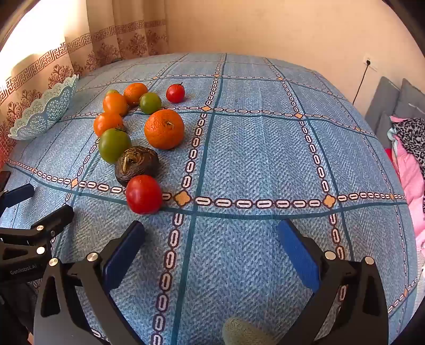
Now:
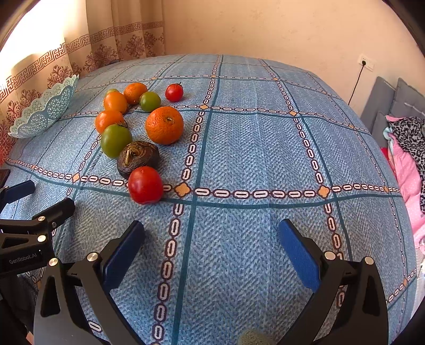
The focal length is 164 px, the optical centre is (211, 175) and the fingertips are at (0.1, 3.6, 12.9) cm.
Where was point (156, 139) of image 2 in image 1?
[155, 145]
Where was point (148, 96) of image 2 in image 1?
[148, 98]
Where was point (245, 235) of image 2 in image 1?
[246, 247]
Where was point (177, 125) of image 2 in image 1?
[178, 129]
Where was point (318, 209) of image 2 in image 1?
[323, 220]
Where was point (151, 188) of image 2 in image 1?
[150, 198]
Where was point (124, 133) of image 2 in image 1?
[122, 138]
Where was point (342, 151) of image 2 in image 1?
[349, 156]
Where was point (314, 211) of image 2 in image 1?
[319, 222]
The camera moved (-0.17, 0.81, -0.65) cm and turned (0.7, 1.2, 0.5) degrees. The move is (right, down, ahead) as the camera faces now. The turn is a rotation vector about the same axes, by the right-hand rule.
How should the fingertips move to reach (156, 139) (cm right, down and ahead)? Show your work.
In image 1: (155, 145)
Lens distortion: small
Without the rotation = (155, 145) rotated by (-0.7, -1.2, -0.5) degrees = (151, 147)
Shift in y = 147 - 139 = 8 px, too small to triangulate
Depth by eye: about 15.1 cm
Right of the camera: about -5.3 cm
Down from the camera: about -3.4 cm
Offset = (right, down, depth) - fingertips = (-5.3, -3.4, 15.1) - (0.1, 3.6, 12.9) = (-5.4, -7.0, 2.2) cm
Between the fingers? no
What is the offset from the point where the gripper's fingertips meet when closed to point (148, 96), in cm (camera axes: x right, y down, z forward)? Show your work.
In image 1: (148, 98)
Lens distortion: too large to triangulate
Depth by eye: about 19.0 cm
Right of the camera: about -8.3 cm
Down from the camera: about -10.5 cm
Offset = (right, down, depth) - fingertips = (-8.3, -10.5, 19.0) - (0.1, 3.6, 12.9) = (-8.4, -14.1, 6.1) cm
Between the fingers? no
